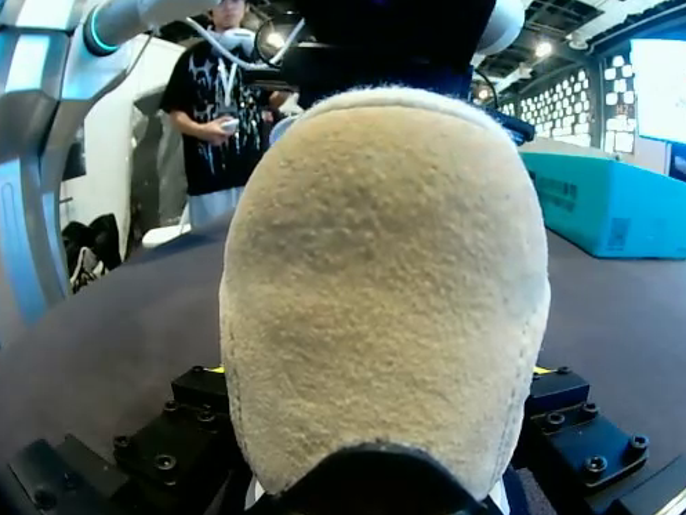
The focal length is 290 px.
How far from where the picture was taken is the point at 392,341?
46 mm

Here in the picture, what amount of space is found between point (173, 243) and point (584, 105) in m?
7.30

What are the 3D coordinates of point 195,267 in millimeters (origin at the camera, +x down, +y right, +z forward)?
(12, -171, 305)

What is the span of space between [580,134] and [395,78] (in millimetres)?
7111

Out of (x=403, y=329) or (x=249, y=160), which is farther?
(x=249, y=160)

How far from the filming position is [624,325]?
151 millimetres

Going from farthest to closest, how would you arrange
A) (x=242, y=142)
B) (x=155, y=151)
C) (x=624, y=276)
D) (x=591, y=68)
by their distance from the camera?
(x=591, y=68), (x=155, y=151), (x=242, y=142), (x=624, y=276)

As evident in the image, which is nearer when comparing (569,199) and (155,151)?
(569,199)

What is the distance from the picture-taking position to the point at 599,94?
3.49m

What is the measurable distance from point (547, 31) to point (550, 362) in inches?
262.79

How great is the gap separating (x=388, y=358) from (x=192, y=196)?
48.59 inches

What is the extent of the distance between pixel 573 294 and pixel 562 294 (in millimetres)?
14

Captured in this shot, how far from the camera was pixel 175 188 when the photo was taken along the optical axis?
2.37 metres

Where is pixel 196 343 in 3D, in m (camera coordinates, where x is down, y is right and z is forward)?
(0.058, -0.102, 0.177)

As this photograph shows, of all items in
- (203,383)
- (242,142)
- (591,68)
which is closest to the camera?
(203,383)

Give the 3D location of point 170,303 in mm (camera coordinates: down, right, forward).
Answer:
(41, -156, 227)

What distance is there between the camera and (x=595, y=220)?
0.952 ft

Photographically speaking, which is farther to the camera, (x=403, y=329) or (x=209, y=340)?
(x=209, y=340)

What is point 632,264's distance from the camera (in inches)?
10.11

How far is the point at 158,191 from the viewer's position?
229.0 centimetres

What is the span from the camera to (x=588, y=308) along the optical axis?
0.609 ft

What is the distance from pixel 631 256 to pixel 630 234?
1.53 inches

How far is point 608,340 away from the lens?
0.464 ft
